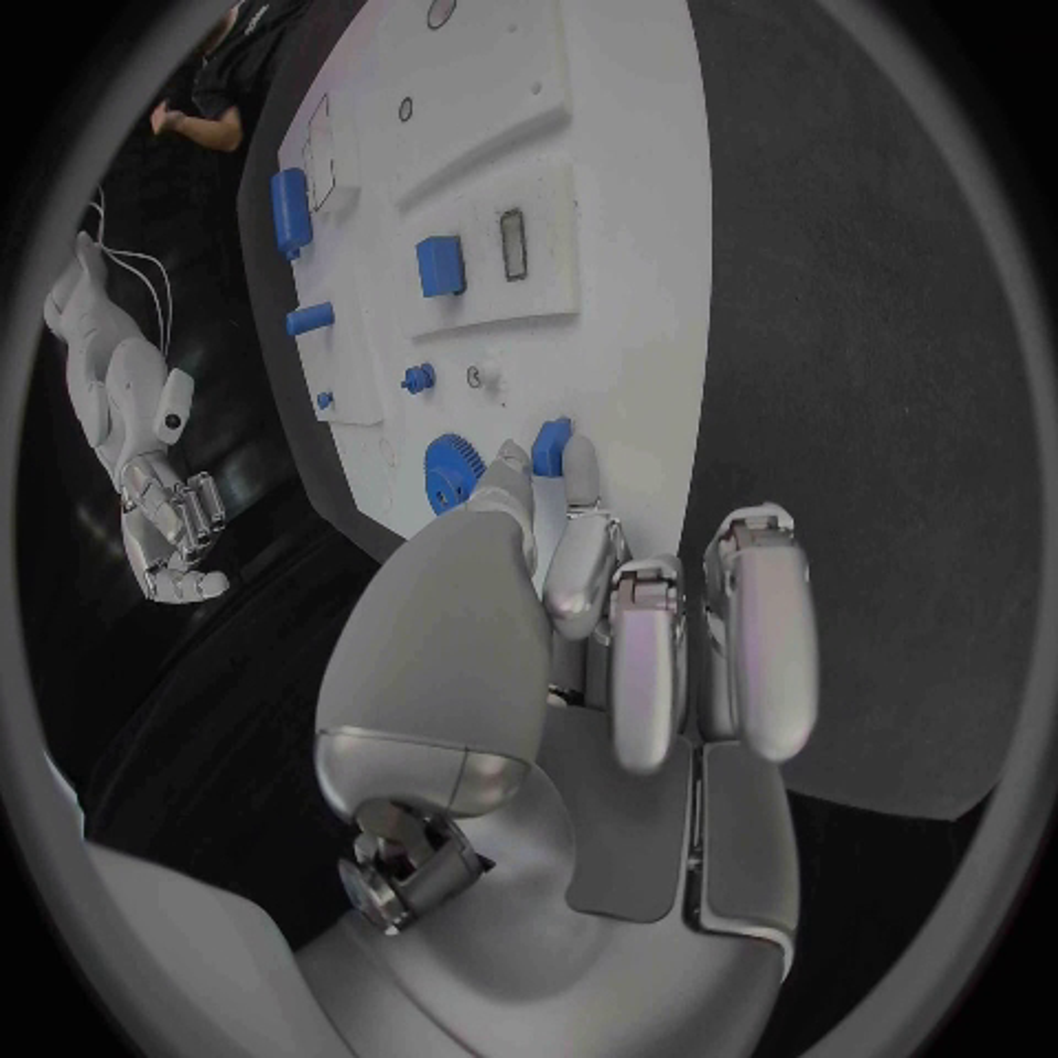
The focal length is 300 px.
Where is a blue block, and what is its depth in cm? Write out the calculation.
Pixel: (439, 254)
Endpoints: (437, 236), (444, 293)
Size in pixels = √((444 - 437)² + (293 - 236)²) = 57 px
True size ≈ 2.2 cm
Distance from the camera = focal length × true size / size in pixels = 300 × 2.2 / 57 = 11.6 cm
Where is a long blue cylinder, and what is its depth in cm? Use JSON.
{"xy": [314, 318], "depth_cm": 17.4}
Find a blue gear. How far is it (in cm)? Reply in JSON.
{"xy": [452, 468], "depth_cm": 18.6}
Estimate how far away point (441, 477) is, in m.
0.185
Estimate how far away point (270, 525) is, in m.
0.866
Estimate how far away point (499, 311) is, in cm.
12.5
